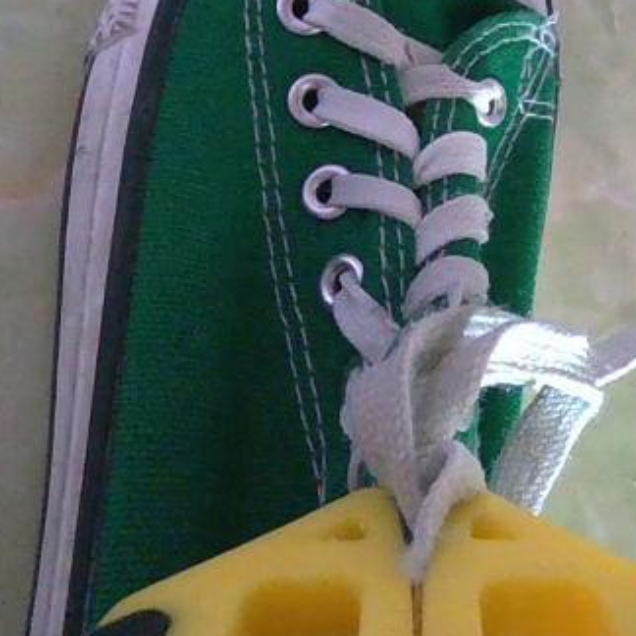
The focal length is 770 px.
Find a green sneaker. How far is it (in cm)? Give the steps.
Pixel: (317, 126)
Endpoints: (66, 210), (539, 250)
Size in pixels = √((539 - 66)² + (250 - 210)²) = 475 px
Real size ≈ 8.3 cm
Depth = focal length × real size / size in pixels = 770 × 8.3 / 475 = 13.5 cm
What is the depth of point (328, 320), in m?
0.121
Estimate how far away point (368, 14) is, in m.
0.137
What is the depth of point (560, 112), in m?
0.211
